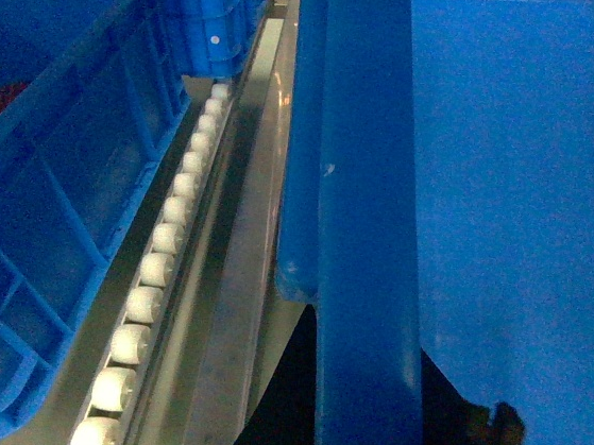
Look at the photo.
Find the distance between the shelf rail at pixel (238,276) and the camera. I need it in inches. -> Maybe 14in.
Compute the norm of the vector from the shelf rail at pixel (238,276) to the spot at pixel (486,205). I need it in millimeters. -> Looks like 201mm.
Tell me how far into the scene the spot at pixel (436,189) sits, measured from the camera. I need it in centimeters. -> Close to 23cm.
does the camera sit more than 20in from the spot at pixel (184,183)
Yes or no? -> No
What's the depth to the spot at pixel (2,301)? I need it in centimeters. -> It's roughly 25cm from the lens.
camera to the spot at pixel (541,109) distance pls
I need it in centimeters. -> 24cm, roughly.
